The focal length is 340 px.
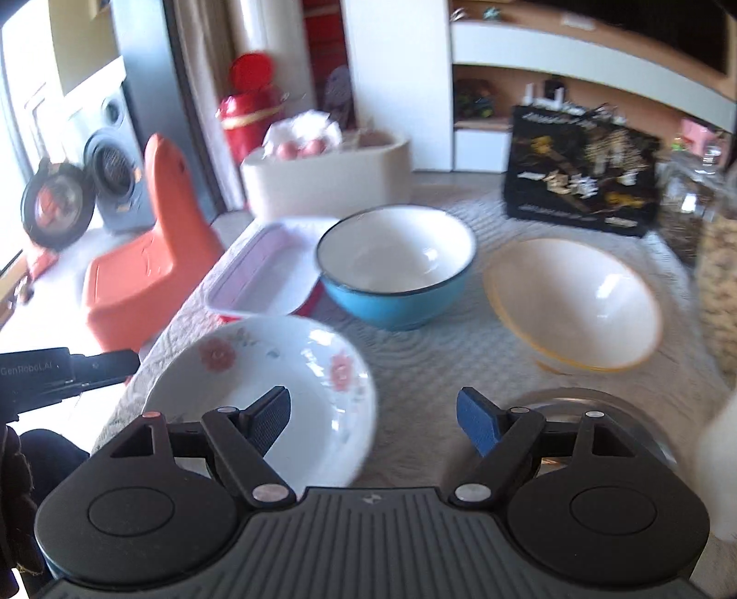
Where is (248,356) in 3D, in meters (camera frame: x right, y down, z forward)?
(-0.109, 0.039, 0.289)

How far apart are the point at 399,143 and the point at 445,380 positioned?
1.026ft

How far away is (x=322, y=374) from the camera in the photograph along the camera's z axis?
27.2 centimetres

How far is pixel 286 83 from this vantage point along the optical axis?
125.7 cm

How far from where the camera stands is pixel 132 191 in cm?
143.5

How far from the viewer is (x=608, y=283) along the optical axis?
265 millimetres

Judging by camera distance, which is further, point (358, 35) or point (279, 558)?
point (358, 35)

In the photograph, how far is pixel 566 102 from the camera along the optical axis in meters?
1.409

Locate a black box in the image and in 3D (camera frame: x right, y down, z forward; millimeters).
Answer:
(580, 170), at (285, -195, 379)

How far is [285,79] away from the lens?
49.06 inches

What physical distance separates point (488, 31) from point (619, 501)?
66.10 inches

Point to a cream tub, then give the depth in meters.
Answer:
[322,180], 0.433 meters

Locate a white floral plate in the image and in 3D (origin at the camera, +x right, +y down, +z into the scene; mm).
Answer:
(276,368), at (-82, 48, 287)

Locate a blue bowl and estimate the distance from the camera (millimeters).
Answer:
(395, 267), 345 millimeters

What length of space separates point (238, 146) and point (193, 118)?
0.959ft

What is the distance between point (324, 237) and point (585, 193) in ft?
1.185

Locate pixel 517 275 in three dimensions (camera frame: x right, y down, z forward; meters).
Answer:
(0.129, -0.033, 0.285)

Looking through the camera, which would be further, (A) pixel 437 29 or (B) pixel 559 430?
(A) pixel 437 29

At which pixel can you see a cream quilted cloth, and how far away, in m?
(438, 360), 0.292 m

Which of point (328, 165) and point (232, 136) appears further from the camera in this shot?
point (232, 136)

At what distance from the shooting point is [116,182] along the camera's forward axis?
144.4cm

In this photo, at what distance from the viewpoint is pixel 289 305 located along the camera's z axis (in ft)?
1.179

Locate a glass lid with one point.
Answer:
[575, 406]
